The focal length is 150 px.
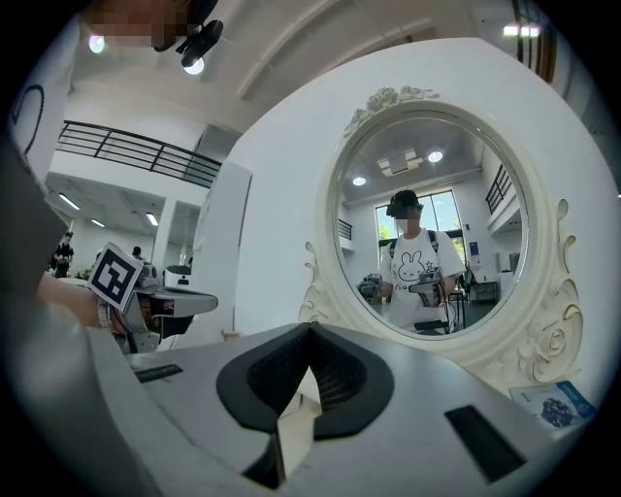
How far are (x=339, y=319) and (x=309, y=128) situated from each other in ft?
2.684

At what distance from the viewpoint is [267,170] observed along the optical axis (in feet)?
2.827

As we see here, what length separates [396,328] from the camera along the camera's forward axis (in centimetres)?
24.5

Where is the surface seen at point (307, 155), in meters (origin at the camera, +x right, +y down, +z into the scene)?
(-0.010, -0.402, 0.565)

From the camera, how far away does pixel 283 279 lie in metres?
0.543

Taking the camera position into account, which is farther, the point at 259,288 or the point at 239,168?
the point at 239,168

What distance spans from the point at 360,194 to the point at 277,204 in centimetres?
41.6

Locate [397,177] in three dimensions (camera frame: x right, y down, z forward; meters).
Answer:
(0.226, -0.184, 0.319)

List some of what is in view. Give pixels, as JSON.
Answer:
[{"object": "mirror", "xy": [438, 243]}]

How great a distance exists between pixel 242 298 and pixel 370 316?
78.7 centimetres

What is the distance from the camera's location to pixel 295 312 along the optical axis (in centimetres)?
46.4

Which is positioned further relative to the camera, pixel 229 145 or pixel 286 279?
pixel 229 145

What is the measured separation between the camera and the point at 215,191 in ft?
2.906

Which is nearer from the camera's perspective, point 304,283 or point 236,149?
point 304,283

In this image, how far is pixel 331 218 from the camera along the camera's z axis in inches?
15.78

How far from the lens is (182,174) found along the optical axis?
8.044 feet

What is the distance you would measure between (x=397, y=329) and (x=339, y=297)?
0.141 meters

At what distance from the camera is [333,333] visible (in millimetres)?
92
